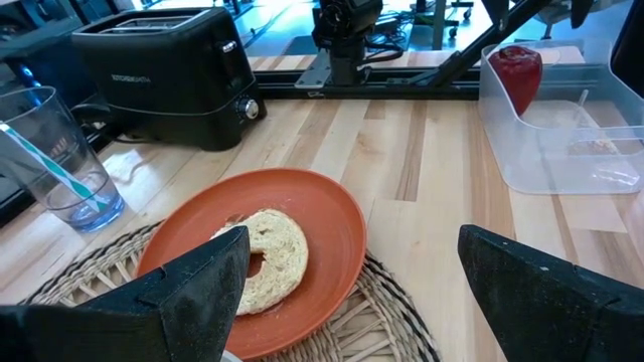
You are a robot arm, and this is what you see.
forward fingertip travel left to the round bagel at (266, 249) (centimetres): 14.7
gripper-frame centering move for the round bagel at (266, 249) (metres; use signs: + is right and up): (-0.061, -0.093)
